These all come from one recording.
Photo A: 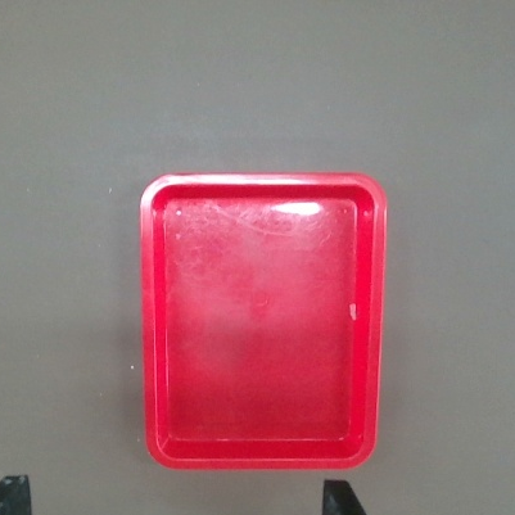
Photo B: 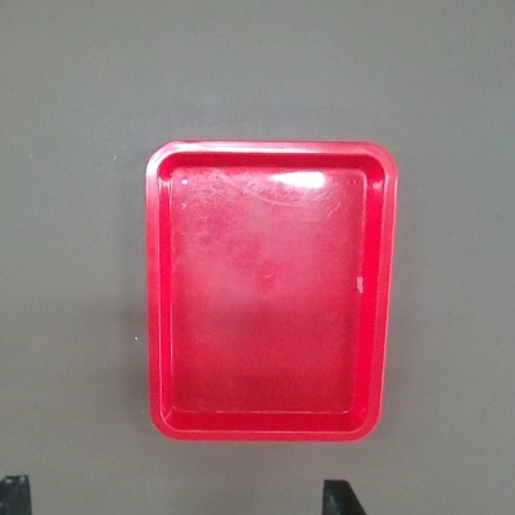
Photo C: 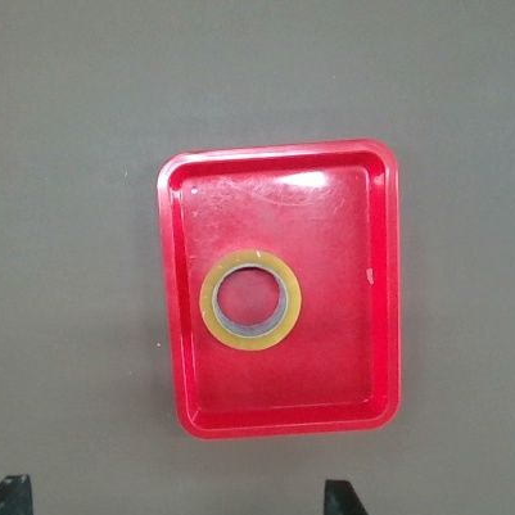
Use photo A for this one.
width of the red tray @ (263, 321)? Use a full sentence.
The real-world width of the red tray @ (263, 321) is close to 26.3 cm.
